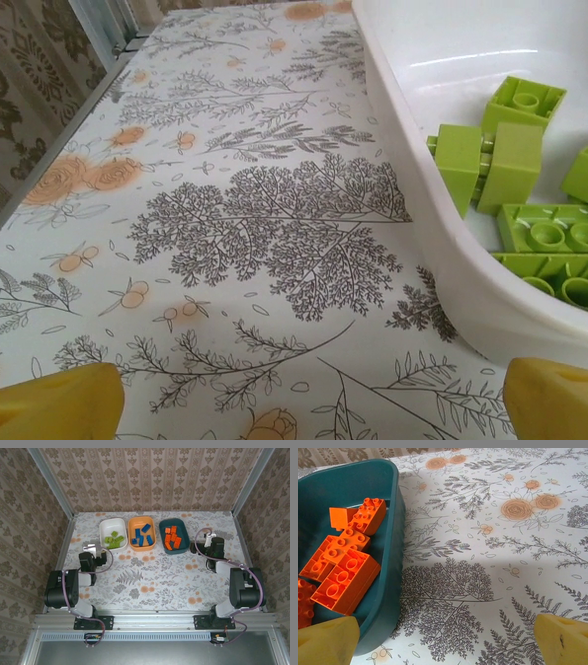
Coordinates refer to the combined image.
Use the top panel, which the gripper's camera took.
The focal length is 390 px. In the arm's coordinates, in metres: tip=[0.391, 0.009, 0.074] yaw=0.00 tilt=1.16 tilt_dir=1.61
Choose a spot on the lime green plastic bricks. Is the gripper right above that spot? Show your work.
Lime green plastic bricks: at (568, 232)
Where the gripper would land: (327, 437)
Offset right in the image ≈ 0.107 m
Offset up in the image ≈ 0.072 m
Image right, in the arm's axes = (cos(yaw), sin(yaw)) = (cos(0.00), sin(0.00)) = (1.000, 0.000)
Image up, in the arm's axes = (-sin(yaw), cos(yaw)) = (0.000, 1.000)
Move = offset right · image right + offset up · image up = 0.107 · (1.000, 0.000) + 0.072 · (0.000, 1.000) = (0.107, 0.072) m
Target = tip + move = (0.391, 0.009) + (0.107, 0.072) = (0.498, 0.081) m
Length of the move = √(0.107² + 0.072²) = 0.129 m
Lined up (within 0.02 m)? 0.129 ≥ 0.02, so no
